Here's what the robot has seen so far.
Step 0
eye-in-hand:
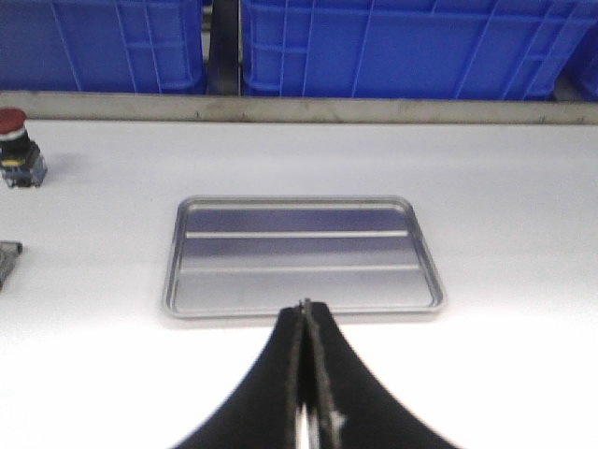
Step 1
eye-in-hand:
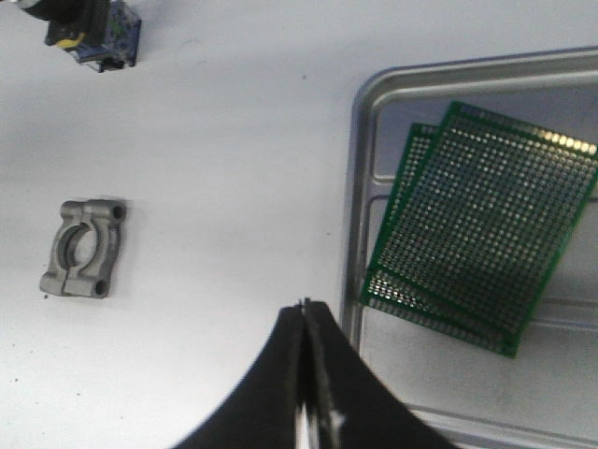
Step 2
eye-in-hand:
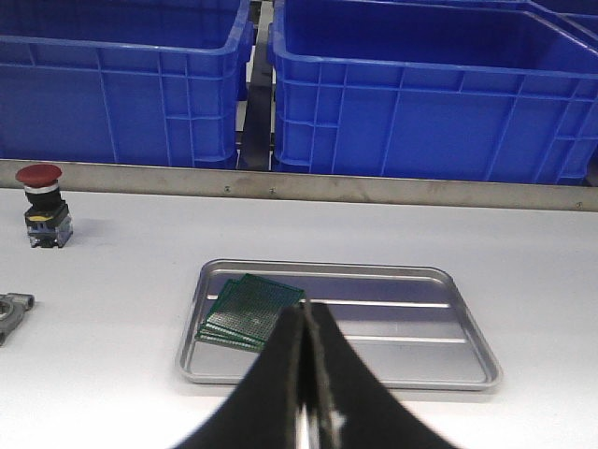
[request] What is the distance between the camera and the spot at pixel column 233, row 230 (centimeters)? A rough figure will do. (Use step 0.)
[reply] The distance between the camera and the spot at pixel column 233, row 230 comes out to 44 cm.
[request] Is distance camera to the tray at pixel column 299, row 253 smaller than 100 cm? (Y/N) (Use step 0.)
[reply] Y
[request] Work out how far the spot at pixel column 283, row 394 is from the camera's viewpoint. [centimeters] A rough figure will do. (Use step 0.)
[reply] The distance between the camera and the spot at pixel column 283, row 394 comes out to 8 cm.
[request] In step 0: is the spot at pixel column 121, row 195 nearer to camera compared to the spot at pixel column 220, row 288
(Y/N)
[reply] N
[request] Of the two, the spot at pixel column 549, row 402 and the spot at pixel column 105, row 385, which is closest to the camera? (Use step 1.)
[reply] Of the spot at pixel column 549, row 402 and the spot at pixel column 105, row 385, the one in front from the camera's view is the spot at pixel column 549, row 402.
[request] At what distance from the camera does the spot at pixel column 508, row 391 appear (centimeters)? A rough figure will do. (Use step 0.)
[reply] Along the camera's viewing axis, the spot at pixel column 508, row 391 is 34 cm out.
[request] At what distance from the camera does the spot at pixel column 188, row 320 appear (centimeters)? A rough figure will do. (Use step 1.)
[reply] The spot at pixel column 188, row 320 is at a depth of 22 cm.
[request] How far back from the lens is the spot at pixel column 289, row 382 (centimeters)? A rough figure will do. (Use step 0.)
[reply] The distance between the camera and the spot at pixel column 289, row 382 comes out to 8 cm.
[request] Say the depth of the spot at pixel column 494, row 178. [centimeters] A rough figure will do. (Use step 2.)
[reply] Seen from the camera, the spot at pixel column 494, row 178 lies at a depth of 60 cm.
